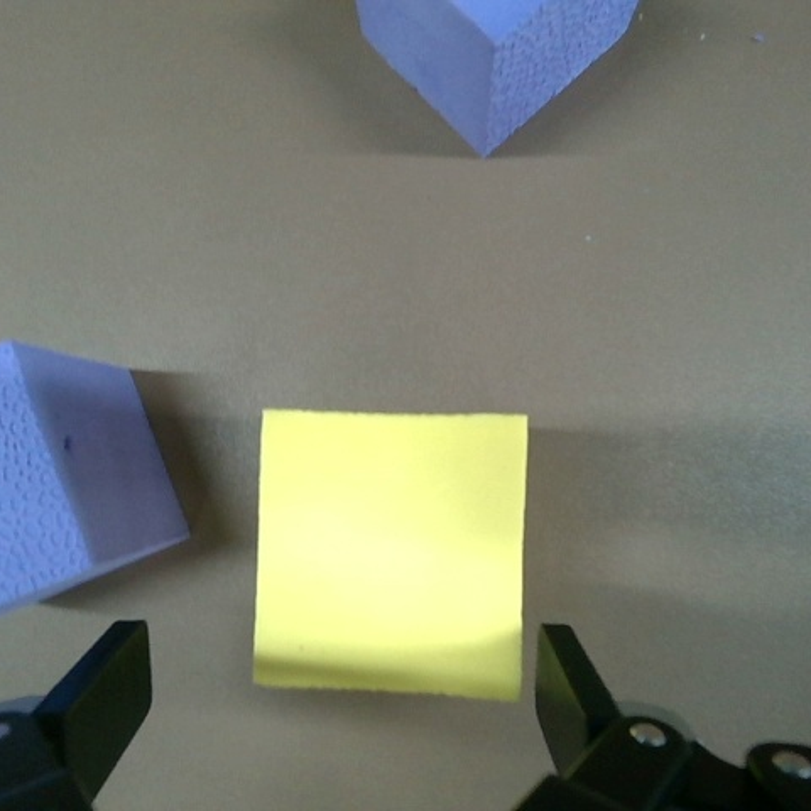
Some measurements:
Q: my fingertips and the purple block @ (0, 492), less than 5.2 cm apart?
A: no
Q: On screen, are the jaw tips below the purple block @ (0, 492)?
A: yes
